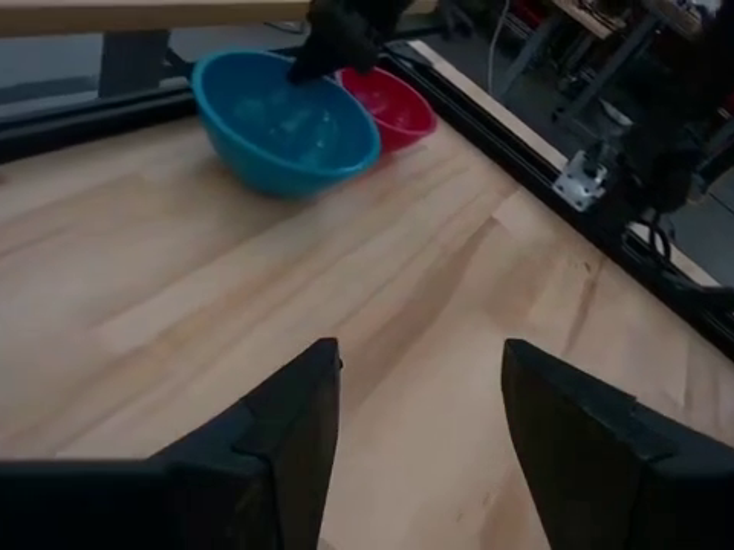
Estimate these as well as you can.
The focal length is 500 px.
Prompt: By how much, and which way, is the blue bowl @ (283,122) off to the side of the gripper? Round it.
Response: For the blue bowl @ (283,122): 10 centimeters to the left.

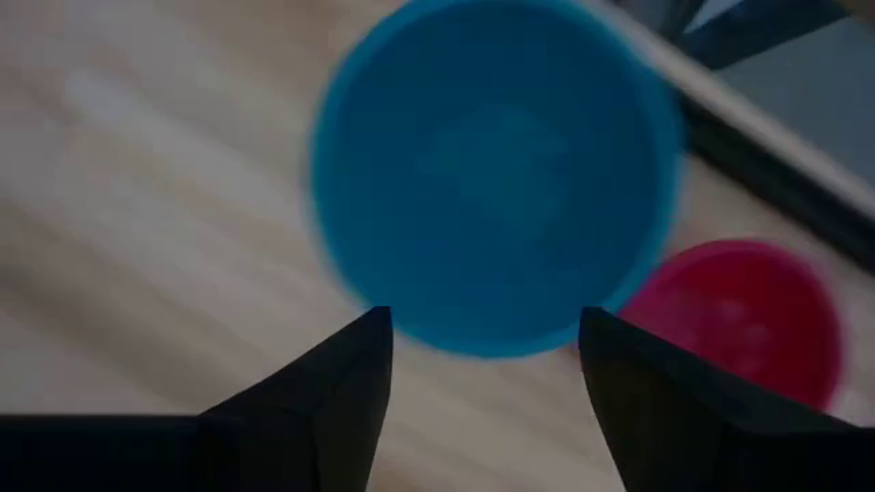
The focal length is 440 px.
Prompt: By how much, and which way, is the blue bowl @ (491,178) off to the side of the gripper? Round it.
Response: For the blue bowl @ (491,178): 2 centimeters to the right.

